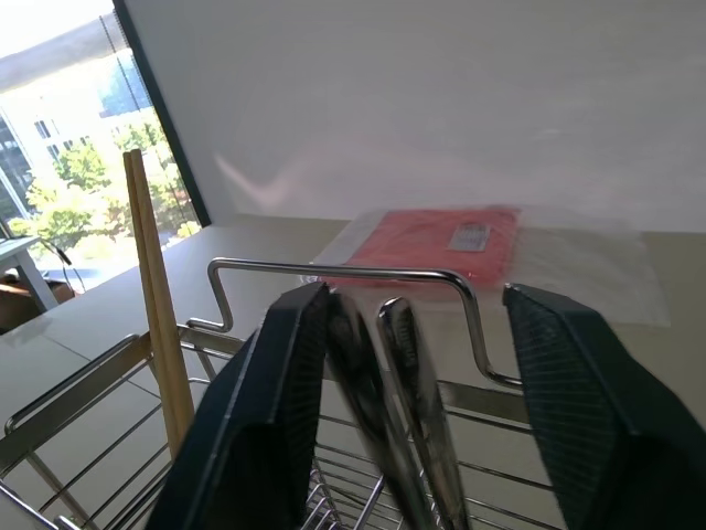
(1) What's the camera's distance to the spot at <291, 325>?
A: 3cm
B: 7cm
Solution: B
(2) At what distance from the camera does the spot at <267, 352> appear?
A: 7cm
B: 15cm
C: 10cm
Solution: A
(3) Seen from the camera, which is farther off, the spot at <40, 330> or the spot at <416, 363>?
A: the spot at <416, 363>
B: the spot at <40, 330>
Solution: B
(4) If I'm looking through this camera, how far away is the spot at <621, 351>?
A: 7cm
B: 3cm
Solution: A
